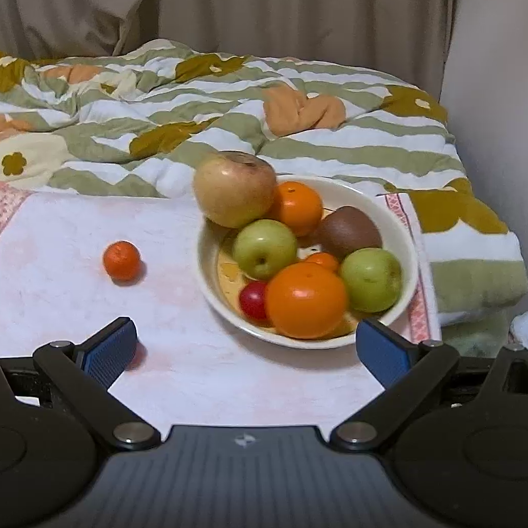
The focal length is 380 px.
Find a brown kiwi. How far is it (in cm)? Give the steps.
Location: (353, 232)
Opposite edges: (314, 242), (374, 222)
Apparent size = sqrt((374 - 314)^2 + (242 - 222)^2) = 63 px
Physical size: about 6.0 cm
Depth = focal length * physical size / apparent size = 380 * 6.0 / 63 = 36.2 cm
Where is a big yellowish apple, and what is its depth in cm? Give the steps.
Location: (236, 189)
Opposite edges: (192, 179), (274, 200)
Apparent size = sqrt((274 - 192)^2 + (200 - 179)^2) = 85 px
Physical size: about 7.3 cm
Depth = focal length * physical size / apparent size = 380 * 7.3 / 85 = 32.6 cm
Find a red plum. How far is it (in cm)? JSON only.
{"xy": [255, 300], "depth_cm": 29.8}
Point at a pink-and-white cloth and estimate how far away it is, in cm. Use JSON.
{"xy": [45, 286], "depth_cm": 34.2}
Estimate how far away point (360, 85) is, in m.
1.069
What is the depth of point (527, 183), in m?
0.711
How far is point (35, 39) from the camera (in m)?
1.270
